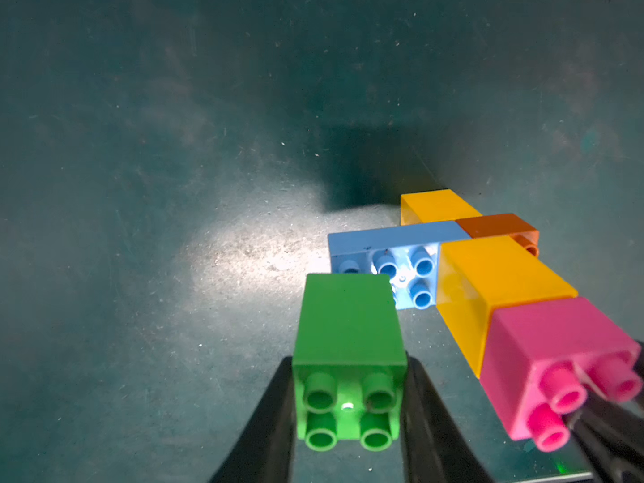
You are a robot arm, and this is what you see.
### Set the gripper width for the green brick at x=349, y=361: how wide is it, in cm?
3.1 cm

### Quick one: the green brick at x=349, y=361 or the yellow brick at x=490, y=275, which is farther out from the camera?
the yellow brick

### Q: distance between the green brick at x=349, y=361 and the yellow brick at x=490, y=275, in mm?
60 mm

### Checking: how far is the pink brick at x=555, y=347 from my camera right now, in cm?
8.6 cm

